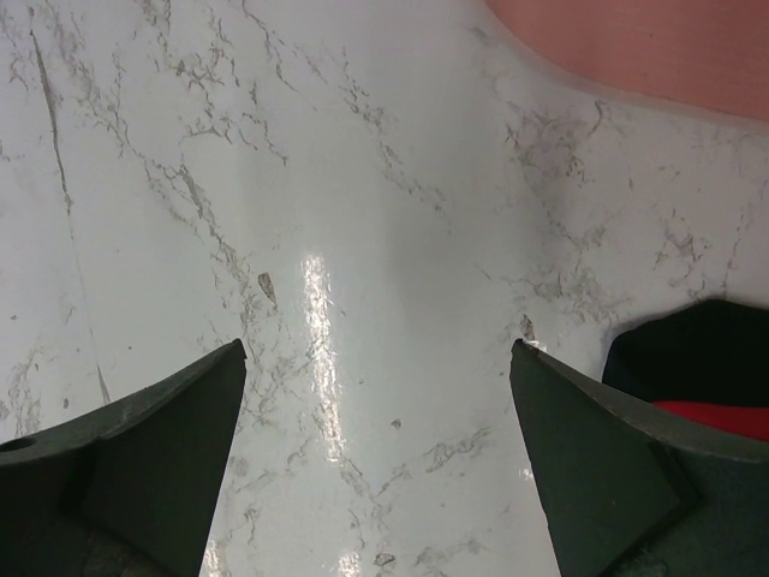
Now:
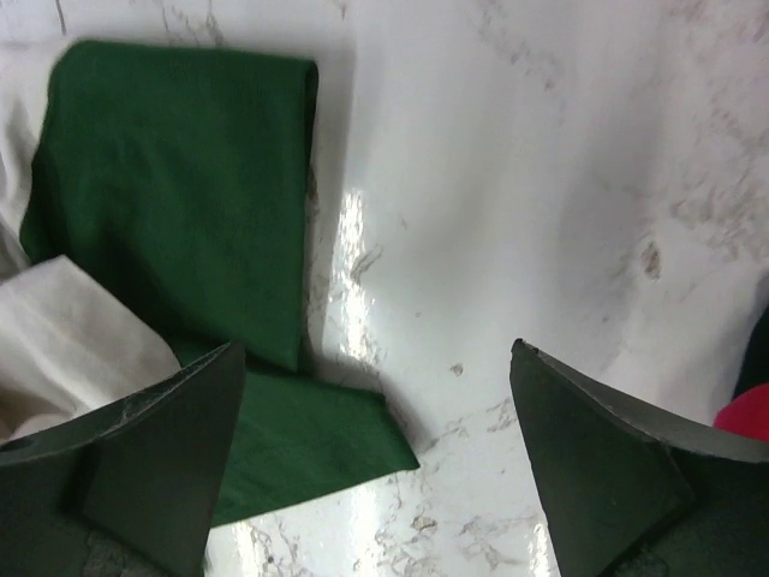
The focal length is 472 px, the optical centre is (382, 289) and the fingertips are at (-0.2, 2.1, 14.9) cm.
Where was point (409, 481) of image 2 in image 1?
[368, 523]
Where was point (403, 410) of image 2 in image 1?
[357, 462]
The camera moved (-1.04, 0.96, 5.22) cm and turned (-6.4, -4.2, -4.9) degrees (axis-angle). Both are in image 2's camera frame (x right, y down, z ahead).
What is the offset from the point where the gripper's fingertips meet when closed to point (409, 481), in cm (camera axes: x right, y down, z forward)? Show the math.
In image 1: (368, 523)
Lens distortion: small
Corrected for the turn = (368, 523) rotated by (6.4, 4.2, 4.9) degrees = (386, 460)
Shift in x = 386 − 409 = -23 px
Pixels from centre = 386 − 382 = 4 px
Depth = (focal length × move right − pixels from centre × move ahead) / shift = (472 × (-1.04) − 4 × 5.22) / (-23) = (-490.88 − 20.88) / (-23) = -511.76 / (-23) = 22.3 cm
Right of the camera = (x − centre x) × depth / focal length = (409 − 382) × 22.3 / 472 = 1.3 cm
Down from the camera = (y − centre y) × depth / focal length = (481 − 289) × 22.3 / 472 = 9.1 cm
Offset = (right, down, depth) − fingertips = (1.3, 9.1, 22.3) − (-0.2, 2.1, 14.9) = (1.5, 7.0, 7.4) cm
Between the fingers? no
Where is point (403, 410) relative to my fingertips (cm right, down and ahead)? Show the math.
In image 1: (357, 462)
Lens distortion: small
Corrected for the turn = (357, 462) rotated by (6.4, 4.2, 4.9) degrees = (380, 403)
Shift in x = 380 − 403 = -23 px
Pixels from centre = 380 − 382 = -2 px
Depth = (focal length × move right − pixels from centre × move ahead) / shift = (472 × (-1.04) − (-2) × 5.22) / (-23) = (-490.88 − (-10.44)) / (-23) = -480.44 / (-23) = 20.9 cm
Right of the camera = (x − centre x) × depth / focal length = (403 − 382) × 20.9 / 472 = 0.9 cm
Down from the camera = (y − centre y) × depth / focal length = (410 − 289) × 20.9 / 472 = 5.4 cm
Offset = (right, down, depth) − fingertips = (0.9, 5.4, 20.9) − (-0.2, 2.1, 14.9) = (1.1, 3.3, 6.0) cm
Between the fingers? no
